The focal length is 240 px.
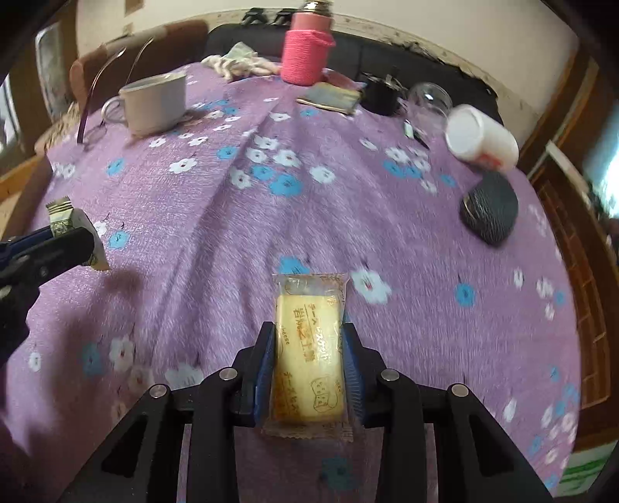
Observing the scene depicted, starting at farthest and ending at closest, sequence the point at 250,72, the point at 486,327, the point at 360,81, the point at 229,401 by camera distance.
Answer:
the point at 360,81 → the point at 250,72 → the point at 486,327 → the point at 229,401

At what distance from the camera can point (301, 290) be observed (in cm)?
13.0

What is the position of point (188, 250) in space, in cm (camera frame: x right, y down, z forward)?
(-7.5, -1.1, 13.9)

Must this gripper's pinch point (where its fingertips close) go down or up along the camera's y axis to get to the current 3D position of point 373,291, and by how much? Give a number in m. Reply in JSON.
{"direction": "up", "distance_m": 0.021}

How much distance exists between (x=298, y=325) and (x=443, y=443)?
84 millimetres

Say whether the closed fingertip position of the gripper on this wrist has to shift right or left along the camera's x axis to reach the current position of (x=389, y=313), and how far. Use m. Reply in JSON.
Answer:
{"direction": "right", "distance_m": 0.051}

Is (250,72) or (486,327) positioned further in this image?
(250,72)

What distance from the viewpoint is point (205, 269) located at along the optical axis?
0.136 m

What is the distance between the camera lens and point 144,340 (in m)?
0.109

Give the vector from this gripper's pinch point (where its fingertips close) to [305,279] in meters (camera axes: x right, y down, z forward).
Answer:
(-0.001, -0.029, 0.007)

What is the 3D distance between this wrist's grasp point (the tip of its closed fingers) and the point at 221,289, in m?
0.055

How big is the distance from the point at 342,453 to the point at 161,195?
0.219 metres

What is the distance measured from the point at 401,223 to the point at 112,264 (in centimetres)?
22.4

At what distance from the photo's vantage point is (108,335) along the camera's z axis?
0.105m

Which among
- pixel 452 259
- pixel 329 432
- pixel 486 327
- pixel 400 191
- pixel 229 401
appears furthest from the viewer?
pixel 400 191

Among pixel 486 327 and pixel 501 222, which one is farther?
pixel 501 222

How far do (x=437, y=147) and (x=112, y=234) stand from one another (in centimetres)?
39.9

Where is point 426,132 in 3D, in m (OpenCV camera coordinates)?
(0.192, -0.213, 0.298)

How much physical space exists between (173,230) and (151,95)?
17.3 centimetres

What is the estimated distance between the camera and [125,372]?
9.7 centimetres

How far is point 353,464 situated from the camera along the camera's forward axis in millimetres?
92

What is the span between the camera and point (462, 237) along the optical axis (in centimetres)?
18.6

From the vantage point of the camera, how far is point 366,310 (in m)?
0.139

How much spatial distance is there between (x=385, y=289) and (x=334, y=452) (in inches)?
4.10

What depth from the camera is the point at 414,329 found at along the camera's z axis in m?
0.137

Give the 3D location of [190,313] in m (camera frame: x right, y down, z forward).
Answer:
(-0.065, 0.026, 0.122)

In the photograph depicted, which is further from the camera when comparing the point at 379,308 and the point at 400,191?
the point at 400,191
